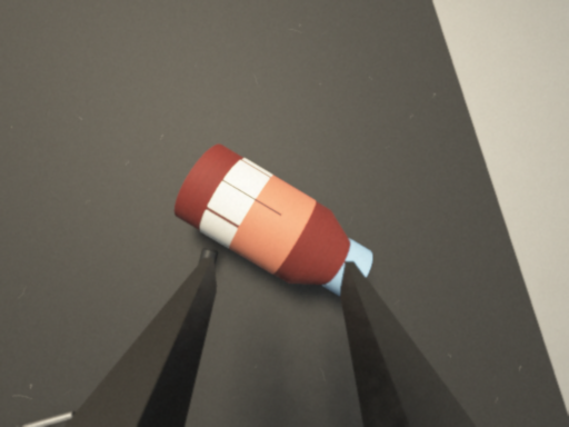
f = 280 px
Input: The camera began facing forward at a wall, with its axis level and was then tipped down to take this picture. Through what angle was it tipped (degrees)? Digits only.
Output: 79
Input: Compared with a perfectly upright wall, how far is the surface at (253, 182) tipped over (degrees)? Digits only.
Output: 64
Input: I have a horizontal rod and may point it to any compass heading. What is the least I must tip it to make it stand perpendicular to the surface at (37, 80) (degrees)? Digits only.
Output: 90
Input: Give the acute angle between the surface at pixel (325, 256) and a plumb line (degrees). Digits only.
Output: 61
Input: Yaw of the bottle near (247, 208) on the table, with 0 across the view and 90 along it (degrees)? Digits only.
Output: 30
